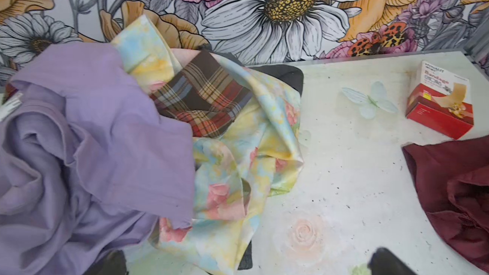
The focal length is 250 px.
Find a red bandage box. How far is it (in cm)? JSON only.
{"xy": [439, 106], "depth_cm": 48.9}
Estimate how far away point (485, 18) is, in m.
0.635
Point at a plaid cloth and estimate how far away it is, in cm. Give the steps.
Pixel: (202, 97)
Opposite edges: (176, 75), (229, 124)
Size in pixels = √((229 − 176)² + (124 − 75)²) = 72 px
True size ≈ 9.8 cm
Depth = focal length × true size ÷ size in pixels = 250 × 9.8 ÷ 72 = 34.0 cm
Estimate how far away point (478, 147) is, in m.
0.493
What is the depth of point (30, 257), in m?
0.218
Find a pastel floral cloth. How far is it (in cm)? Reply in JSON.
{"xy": [249, 163], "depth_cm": 33.9}
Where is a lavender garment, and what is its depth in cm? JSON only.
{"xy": [82, 200], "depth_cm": 27.6}
